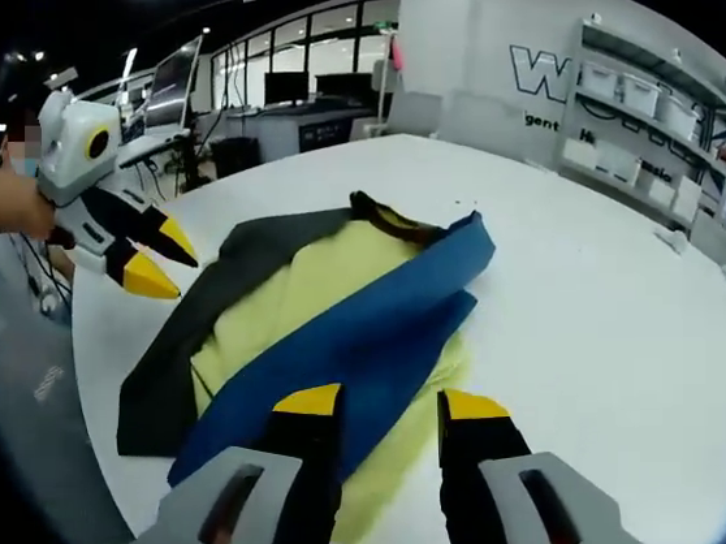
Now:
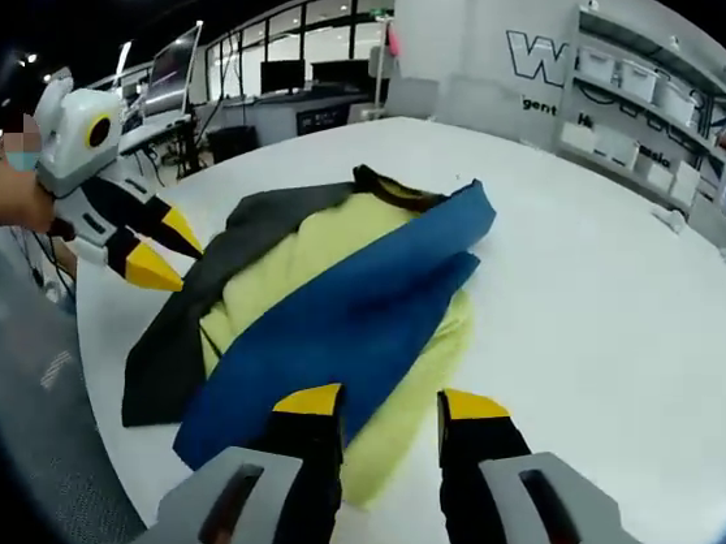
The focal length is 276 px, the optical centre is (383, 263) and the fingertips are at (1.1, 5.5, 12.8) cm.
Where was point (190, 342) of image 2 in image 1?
[182, 380]
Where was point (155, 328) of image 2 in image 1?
[149, 358]
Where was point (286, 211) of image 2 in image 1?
[281, 240]
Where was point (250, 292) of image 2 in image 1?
[242, 329]
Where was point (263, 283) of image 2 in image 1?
[255, 319]
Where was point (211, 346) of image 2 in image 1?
[202, 386]
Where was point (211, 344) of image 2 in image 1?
[202, 384]
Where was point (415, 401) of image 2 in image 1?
[408, 446]
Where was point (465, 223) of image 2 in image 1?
[463, 260]
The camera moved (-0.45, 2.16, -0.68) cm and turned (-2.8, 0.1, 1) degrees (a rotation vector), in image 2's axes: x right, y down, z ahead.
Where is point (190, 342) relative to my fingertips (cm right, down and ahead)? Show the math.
Match in image 1: (182, 380)
Lens distortion: too large to triangulate
Estimated depth ~ 15.9 cm
Right of the camera ~ -14.1 cm
Down from the camera ~ 5.8 cm
Offset = (right, down, depth) - fingertips = (-14.1, 5.8, 15.9) - (1.1, 5.5, 12.8) = (-15.2, 0.3, 3.1) cm
Would the fingertips close on that exact spot? no
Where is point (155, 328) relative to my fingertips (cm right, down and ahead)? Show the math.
Match in image 1: (149, 358)
Lens distortion: too large to triangulate
Estimated depth ~ 16.6 cm
Right of the camera ~ -19.0 cm
Down from the camera ~ 5.5 cm
Offset = (right, down, depth) - fingertips = (-19.0, 5.5, 16.6) - (1.1, 5.5, 12.8) = (-20.1, 0.0, 3.8) cm
Would the fingertips close on that exact spot? no
